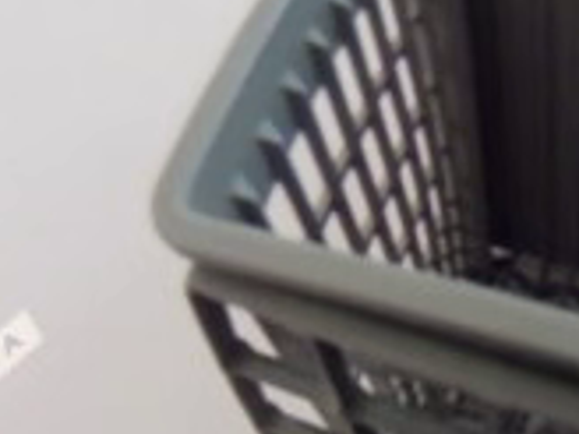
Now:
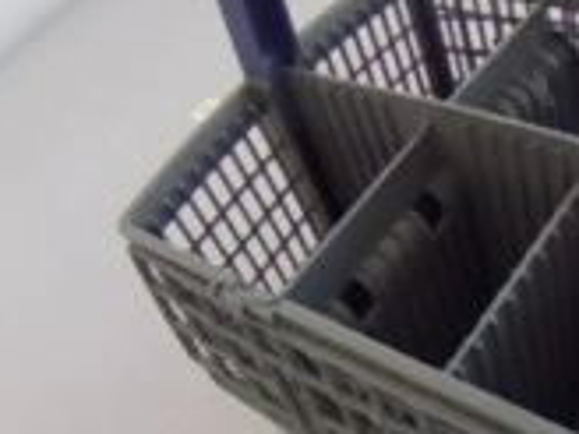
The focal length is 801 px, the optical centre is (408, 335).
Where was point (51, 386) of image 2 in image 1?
[59, 211]
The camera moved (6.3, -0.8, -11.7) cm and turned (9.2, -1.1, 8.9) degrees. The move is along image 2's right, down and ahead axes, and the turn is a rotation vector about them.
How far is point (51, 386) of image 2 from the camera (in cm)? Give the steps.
In image 1: (59, 211)
Lens distortion: too large to triangulate
Depth: about 35.1 cm
